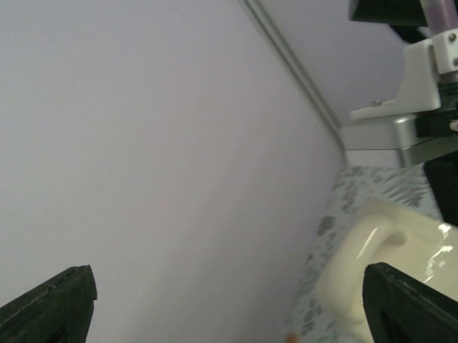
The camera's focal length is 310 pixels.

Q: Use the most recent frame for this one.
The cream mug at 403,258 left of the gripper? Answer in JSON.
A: {"answer": false}
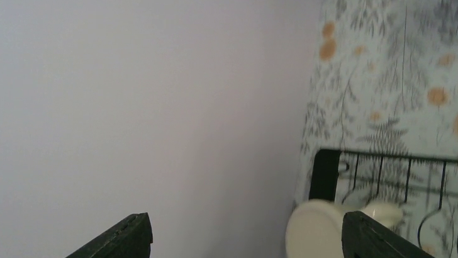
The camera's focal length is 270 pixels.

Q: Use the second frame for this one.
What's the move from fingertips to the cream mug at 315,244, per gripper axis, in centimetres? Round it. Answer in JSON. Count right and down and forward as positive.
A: {"right_cm": 8, "down_cm": 18, "forward_cm": 15}
